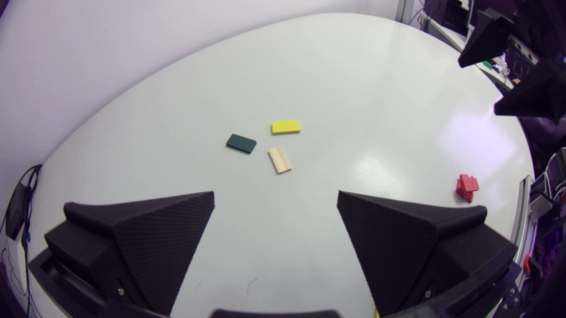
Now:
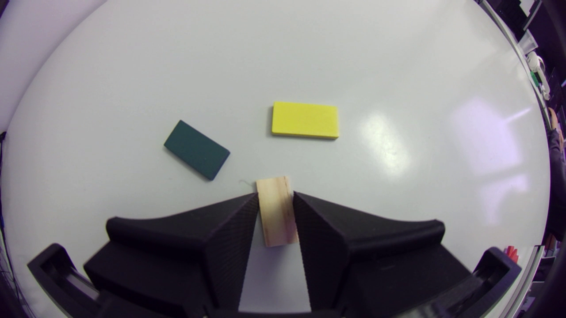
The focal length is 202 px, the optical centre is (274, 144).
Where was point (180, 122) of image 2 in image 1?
[233, 134]
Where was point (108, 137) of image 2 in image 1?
[188, 147]
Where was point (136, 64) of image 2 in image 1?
[199, 115]
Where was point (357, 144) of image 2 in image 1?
[310, 132]
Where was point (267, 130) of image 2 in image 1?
[271, 133]
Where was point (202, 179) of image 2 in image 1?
[245, 154]
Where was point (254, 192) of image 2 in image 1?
[269, 154]
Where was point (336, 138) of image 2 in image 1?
[299, 131]
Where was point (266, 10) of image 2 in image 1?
[262, 86]
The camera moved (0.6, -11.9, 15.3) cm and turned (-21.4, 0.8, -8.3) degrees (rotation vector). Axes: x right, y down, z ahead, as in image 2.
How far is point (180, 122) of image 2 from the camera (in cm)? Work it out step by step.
In image 1: (233, 134)
Lens distortion: too large to triangulate
Depth by eye ≈ 12.2 cm
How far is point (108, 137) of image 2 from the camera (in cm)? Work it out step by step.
In image 1: (188, 147)
Lens distortion: too large to triangulate
Depth by eye ≈ 12.5 cm
